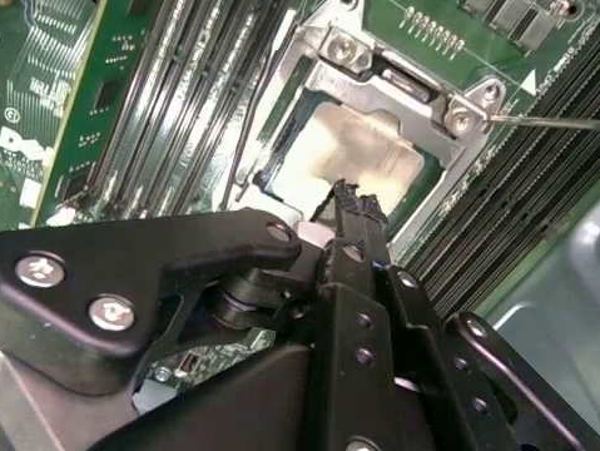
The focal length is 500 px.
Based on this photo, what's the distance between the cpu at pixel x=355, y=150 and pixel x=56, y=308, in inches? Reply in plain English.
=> Estimated: 4.8 inches.
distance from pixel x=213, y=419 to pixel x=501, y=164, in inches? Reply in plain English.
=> 5.8 inches
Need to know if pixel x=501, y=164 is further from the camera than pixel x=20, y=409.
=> yes
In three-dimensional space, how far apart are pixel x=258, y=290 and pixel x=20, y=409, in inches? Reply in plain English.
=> Looks like 2.1 inches.
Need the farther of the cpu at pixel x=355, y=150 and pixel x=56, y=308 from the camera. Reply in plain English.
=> Farther: the cpu at pixel x=355, y=150
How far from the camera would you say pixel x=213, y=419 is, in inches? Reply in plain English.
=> Somewhere near 2.5 inches.
